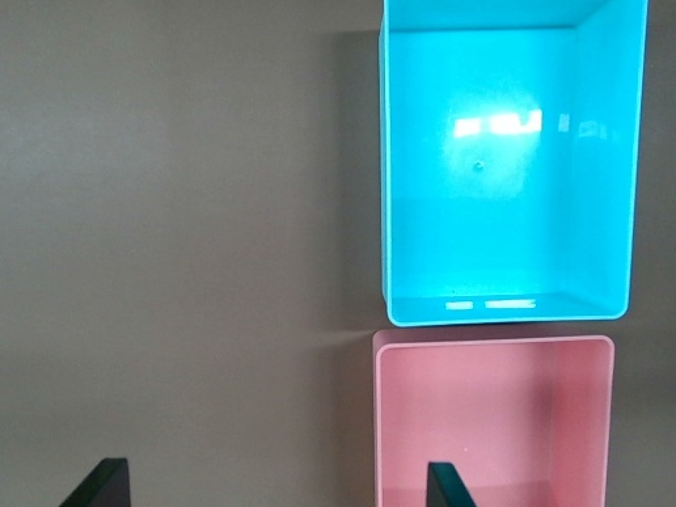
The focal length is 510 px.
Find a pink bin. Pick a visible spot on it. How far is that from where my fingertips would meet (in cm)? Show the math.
Where the fingertips would meet: at (283, 473), depth ≈ 16.4 cm
Pink bin: at (506, 408), depth ≈ 61.4 cm
Forward = object depth - fingertip depth = 61.4 - 16.4 = 45.0 cm
Right of the fingertips ≈ 24.1 cm
Down from the fingertips ≈ 8.5 cm
Total distance = √(forward² + right² + down²) = √(45.0² + 24.1² + 8.5²) = 51.7 cm
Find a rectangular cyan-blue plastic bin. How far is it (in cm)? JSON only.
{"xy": [512, 74], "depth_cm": 56.0}
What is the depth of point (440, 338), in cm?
51.9
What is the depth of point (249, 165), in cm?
56.9
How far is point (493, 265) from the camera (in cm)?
59.1
